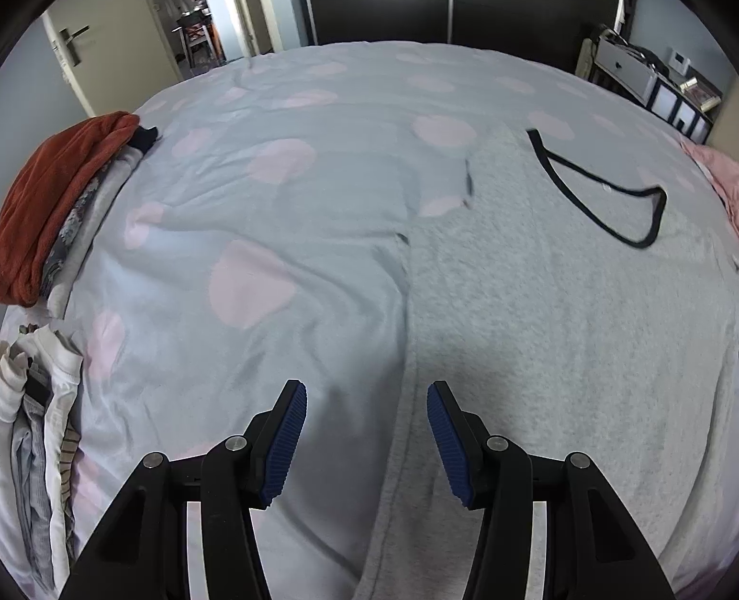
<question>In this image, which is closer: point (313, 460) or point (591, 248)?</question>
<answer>Point (313, 460).</answer>
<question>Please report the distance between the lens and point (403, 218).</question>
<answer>203 mm.</answer>
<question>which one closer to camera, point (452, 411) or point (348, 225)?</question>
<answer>Point (452, 411).</answer>
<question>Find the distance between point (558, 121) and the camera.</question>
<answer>281 mm.</answer>
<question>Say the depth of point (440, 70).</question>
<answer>361 mm.</answer>
